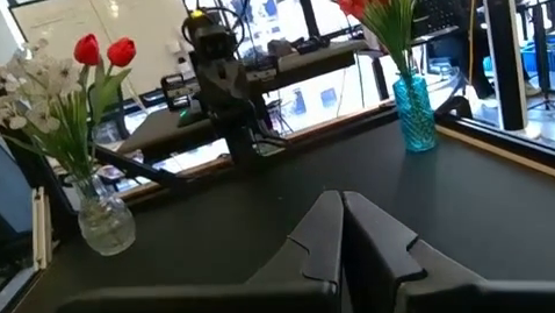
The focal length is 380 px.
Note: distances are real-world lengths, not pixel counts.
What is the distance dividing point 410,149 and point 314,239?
0.585 m

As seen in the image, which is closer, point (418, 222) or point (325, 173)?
point (418, 222)

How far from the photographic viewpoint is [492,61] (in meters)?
2.119

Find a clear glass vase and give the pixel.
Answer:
[105,219]

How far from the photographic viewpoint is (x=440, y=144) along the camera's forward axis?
60.1 cm

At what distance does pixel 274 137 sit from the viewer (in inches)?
31.14

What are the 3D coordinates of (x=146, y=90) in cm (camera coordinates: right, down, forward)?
(-105.4, -54.2, 314.7)

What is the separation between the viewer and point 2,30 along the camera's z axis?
298.6 centimetres

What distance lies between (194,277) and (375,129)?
1.545 feet

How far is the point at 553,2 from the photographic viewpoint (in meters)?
2.629

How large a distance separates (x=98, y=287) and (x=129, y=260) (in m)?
0.057

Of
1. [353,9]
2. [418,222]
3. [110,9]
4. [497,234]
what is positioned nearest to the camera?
[497,234]

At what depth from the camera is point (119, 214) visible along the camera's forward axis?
23.80 inches

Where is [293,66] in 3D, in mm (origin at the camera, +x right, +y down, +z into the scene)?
(47, -259, 1081)

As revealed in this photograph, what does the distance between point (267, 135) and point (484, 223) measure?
1.613ft

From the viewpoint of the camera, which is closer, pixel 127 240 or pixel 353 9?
pixel 353 9

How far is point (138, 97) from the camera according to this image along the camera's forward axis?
3099mm

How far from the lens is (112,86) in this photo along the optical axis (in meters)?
0.590
